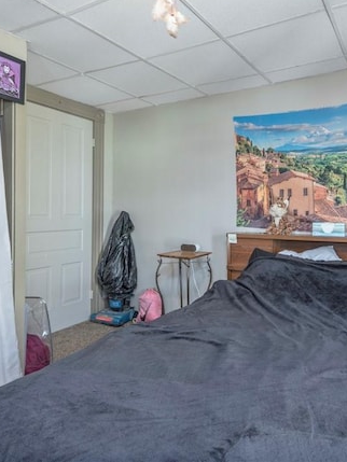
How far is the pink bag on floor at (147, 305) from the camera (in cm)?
359.8
